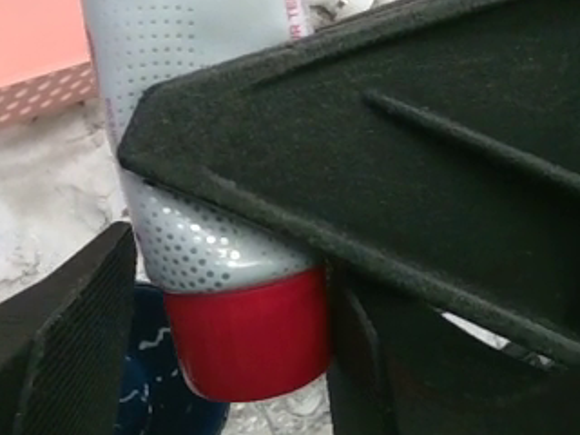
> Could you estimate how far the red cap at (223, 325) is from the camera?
11.0cm
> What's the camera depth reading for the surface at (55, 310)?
9.8cm
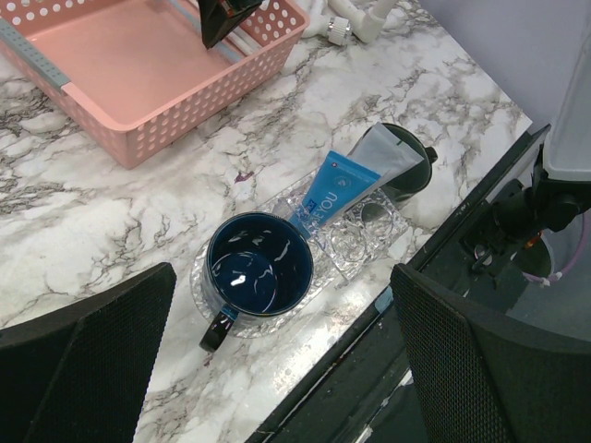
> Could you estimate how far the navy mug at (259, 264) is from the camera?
37.6cm
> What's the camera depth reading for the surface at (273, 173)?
44.2cm
